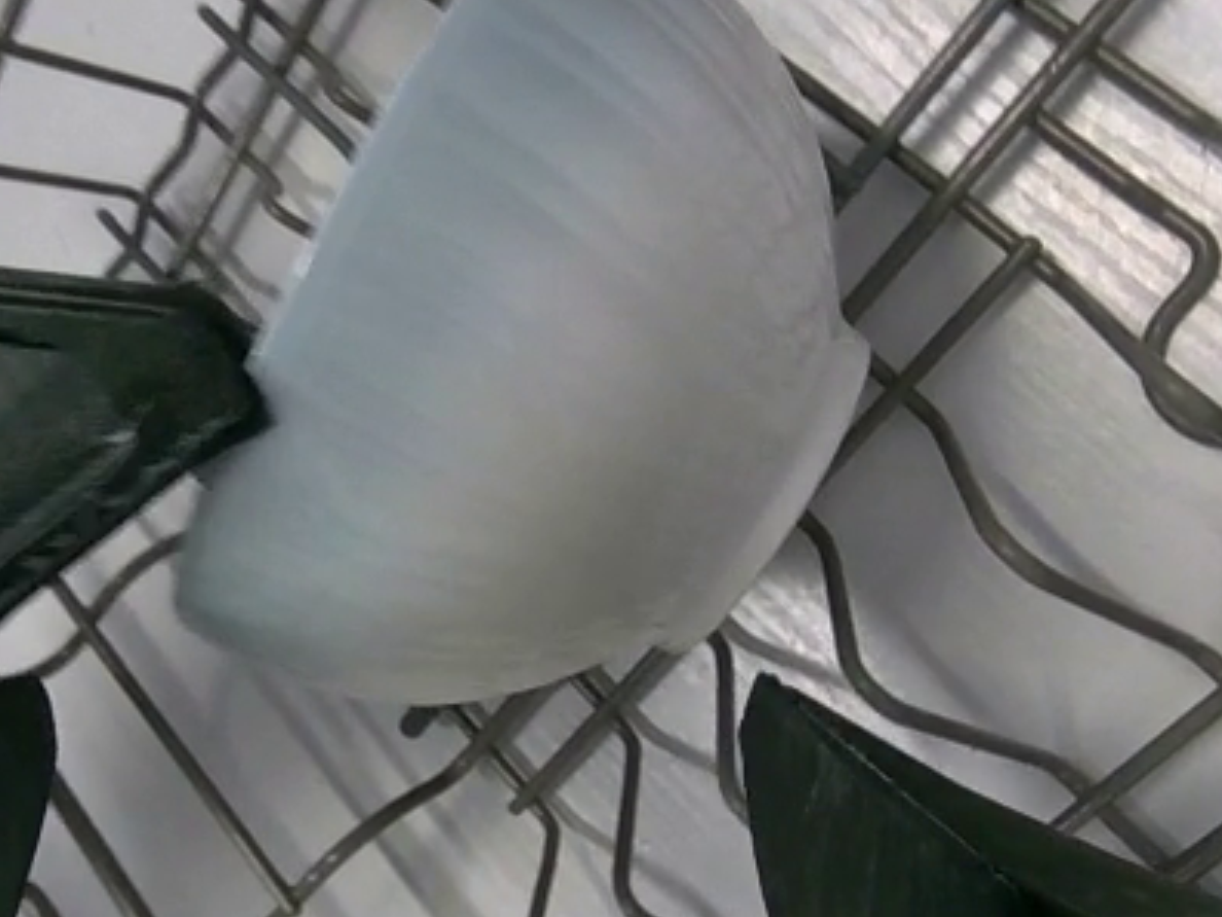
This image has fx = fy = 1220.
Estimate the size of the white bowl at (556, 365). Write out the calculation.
Physical span ≈ 9.0 cm
Edges: (390, 698), (746, 20)
Span in the image = sqrt((746 - 390)^2 + (698 - 20)^2) = 766 px
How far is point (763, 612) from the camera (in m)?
0.233
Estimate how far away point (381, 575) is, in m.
0.133
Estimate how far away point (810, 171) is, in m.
0.143
